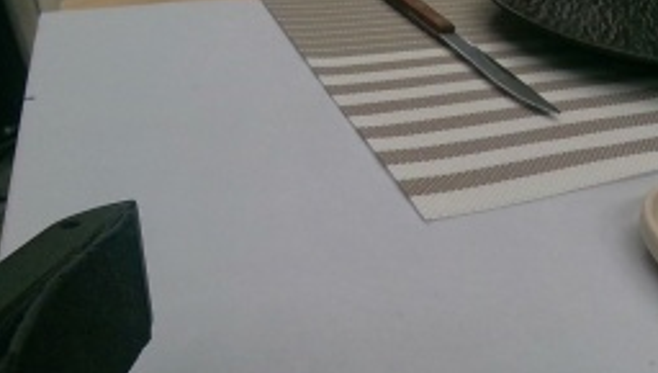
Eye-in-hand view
Q: the depth at the point at (355, 245)? Use cm. Just the number.
A: 20.0
Q: Need depth of the point at (541, 299) from the camera. Use cm. Just the number.
A: 18.0
Q: Of the point at (273, 214) and the point at (348, 150), which one is farther from the camera?
A: point at (348, 150)
Q: need distance the point at (273, 214) to the point at (355, 245)
Use cm. Just the number.
A: 3.5
Q: How far apart, point to point, are the point at (348, 155) and the point at (489, 91)? Use cm. Just the number.
A: 10.4
